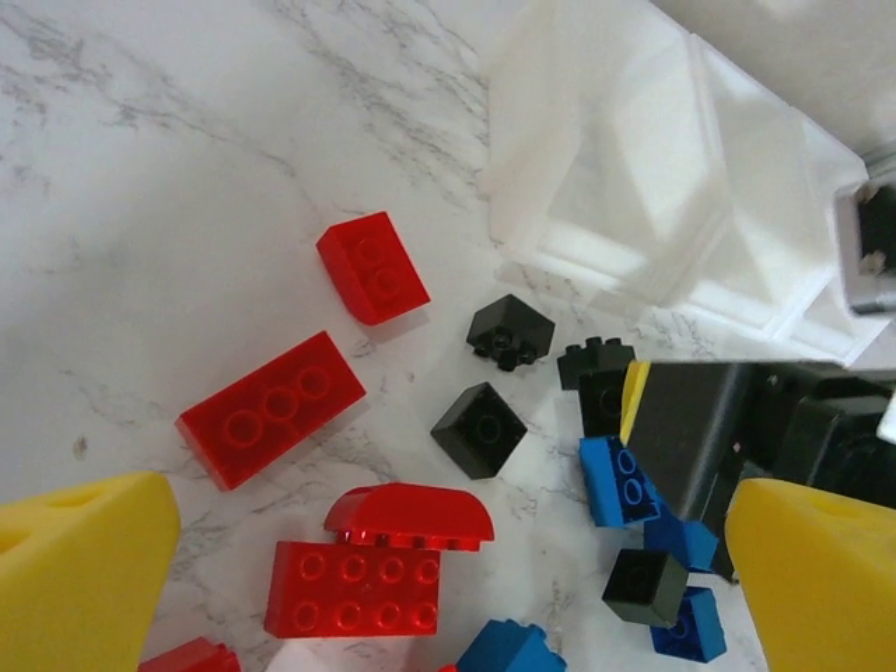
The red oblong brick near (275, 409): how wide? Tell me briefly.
3.2 centimetres wide.
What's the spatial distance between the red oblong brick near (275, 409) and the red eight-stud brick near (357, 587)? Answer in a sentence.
That's roughly 7.3 centimetres.
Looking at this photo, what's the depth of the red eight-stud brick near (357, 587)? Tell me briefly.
Depth: 20.2 centimetres.
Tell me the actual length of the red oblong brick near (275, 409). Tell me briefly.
Roughly 6.4 centimetres.
